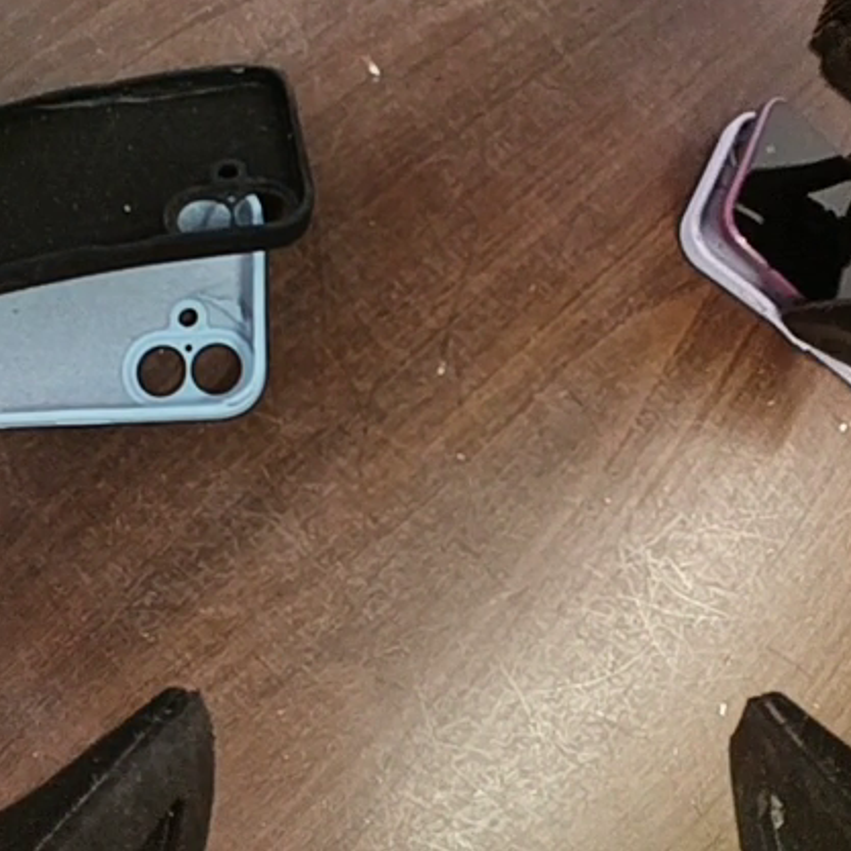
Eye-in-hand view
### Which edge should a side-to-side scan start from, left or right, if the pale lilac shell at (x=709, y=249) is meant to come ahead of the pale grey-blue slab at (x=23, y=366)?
Right

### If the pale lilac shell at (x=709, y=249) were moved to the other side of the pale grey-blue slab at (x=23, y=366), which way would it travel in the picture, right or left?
Left

